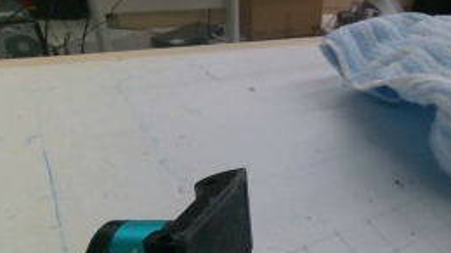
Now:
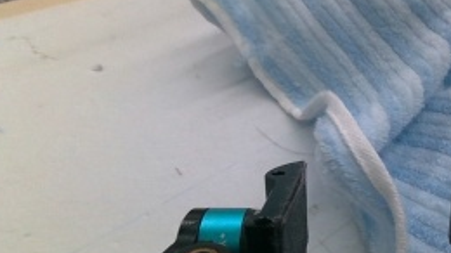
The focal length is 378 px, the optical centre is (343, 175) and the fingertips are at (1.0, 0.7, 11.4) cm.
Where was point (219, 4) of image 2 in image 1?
[341, 48]
